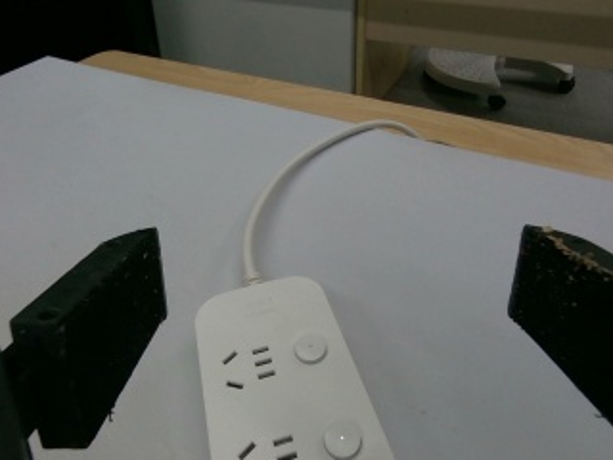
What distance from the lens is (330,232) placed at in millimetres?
279

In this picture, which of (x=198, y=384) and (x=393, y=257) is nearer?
(x=198, y=384)

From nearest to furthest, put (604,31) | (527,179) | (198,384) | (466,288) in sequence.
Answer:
(198,384) → (466,288) → (527,179) → (604,31)

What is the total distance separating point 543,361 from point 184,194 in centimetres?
25.8

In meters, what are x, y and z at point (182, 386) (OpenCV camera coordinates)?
(-0.061, 0.077, 0.204)

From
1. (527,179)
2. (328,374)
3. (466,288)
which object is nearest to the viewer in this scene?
(328,374)

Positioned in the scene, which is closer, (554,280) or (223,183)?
(554,280)

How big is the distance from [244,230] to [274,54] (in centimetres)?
132.4

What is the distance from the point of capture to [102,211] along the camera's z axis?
1.018ft

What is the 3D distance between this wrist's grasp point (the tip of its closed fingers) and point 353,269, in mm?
144

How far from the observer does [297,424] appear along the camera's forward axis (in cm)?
15.9

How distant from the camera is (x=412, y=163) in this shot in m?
0.34

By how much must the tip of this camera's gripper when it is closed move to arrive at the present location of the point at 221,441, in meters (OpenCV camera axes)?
(-0.039, 0.072, 0.044)

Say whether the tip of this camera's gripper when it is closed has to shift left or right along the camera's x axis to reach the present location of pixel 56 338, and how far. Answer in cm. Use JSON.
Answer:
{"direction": "left", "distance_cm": 4.5}

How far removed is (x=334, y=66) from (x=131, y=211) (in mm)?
1213

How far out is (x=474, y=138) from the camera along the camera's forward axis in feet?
1.21

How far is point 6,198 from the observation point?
33.0 cm

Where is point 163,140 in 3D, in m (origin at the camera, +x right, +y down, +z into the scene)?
(-0.133, -0.083, 0.383)

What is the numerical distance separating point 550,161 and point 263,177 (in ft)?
0.77

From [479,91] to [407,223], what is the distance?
144.9 cm

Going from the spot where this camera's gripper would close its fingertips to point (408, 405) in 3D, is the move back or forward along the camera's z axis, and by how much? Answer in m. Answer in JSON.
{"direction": "forward", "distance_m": 0.080}

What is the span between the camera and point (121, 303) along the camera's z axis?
80 mm

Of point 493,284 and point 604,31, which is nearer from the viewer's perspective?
point 493,284

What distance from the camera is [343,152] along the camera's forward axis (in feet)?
1.15

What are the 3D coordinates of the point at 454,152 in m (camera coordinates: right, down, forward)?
(0.122, -0.064, 0.344)

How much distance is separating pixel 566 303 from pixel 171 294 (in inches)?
8.36

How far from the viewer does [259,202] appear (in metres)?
0.29
